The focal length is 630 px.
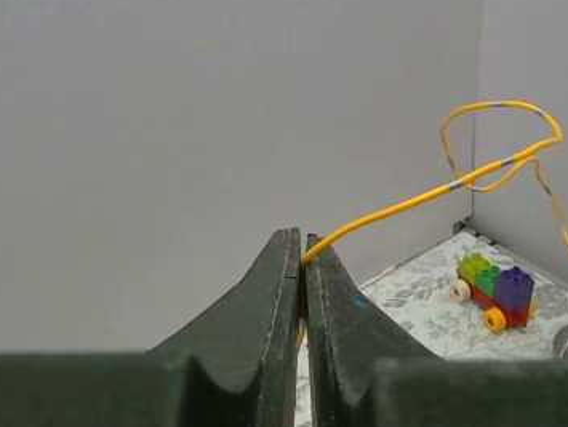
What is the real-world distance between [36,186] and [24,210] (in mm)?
24

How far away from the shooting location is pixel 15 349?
623mm

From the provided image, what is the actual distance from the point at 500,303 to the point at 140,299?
420mm

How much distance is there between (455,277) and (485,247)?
0.094 m

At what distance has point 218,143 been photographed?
25.89 inches

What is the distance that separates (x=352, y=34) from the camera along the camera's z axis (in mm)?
697

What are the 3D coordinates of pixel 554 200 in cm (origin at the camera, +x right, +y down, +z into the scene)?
(35.6, -1.7, 81.1)

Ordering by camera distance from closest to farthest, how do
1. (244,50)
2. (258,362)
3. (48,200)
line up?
(258,362)
(48,200)
(244,50)

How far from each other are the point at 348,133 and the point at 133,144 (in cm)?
26.9

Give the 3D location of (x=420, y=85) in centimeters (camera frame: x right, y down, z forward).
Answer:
(17.4, -16.4, 78.9)

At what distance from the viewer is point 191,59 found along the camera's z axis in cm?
60.0

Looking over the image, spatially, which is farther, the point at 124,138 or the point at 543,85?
the point at 543,85

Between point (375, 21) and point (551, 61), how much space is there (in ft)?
0.742

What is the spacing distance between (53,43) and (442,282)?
56.7 centimetres

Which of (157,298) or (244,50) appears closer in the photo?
(244,50)

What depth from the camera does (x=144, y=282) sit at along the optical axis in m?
0.678

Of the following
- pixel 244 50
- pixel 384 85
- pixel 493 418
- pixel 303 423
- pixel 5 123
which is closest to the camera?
pixel 493 418

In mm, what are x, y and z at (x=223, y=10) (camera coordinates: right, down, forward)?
(-58, -196, 597)

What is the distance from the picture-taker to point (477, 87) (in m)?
0.853

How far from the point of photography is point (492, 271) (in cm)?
76.8

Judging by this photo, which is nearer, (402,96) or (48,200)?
(48,200)

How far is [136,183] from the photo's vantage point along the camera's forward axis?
2.047ft

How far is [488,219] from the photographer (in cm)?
93.7
